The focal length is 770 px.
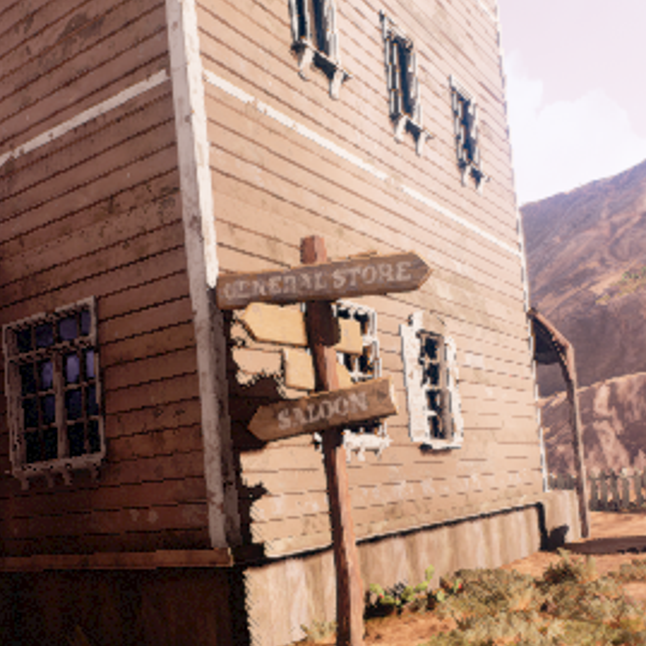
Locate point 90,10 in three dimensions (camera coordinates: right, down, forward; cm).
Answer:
(-212, -275, 760)

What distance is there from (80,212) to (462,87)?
22.4 feet

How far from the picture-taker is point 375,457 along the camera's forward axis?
814 centimetres

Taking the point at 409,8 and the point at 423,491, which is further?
the point at 409,8

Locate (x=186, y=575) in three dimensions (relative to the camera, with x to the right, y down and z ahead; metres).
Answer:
(-1.17, 2.18, 6.31)

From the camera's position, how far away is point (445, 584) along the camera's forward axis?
904 centimetres

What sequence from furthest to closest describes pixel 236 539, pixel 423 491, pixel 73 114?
pixel 423 491 > pixel 73 114 > pixel 236 539

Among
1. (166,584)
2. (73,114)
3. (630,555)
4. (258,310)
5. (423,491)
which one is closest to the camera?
(258,310)

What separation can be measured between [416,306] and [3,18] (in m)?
5.36

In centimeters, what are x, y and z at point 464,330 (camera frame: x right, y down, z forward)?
(196, 18, 1076)

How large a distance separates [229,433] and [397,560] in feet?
10.4

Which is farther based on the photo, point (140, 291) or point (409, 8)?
point (409, 8)

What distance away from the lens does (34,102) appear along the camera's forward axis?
7.95 m

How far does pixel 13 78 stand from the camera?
8202 mm

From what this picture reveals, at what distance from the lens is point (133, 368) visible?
6.79m

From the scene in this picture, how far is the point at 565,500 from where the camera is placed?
13.3 meters

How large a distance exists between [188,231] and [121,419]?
175 cm

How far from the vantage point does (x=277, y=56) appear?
8012mm

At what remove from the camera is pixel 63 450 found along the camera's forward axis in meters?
7.26

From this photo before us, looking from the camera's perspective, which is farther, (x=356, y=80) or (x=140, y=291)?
(x=356, y=80)

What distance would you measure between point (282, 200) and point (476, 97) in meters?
6.24

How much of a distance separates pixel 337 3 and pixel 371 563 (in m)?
6.20

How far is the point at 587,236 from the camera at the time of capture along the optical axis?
45.5 metres
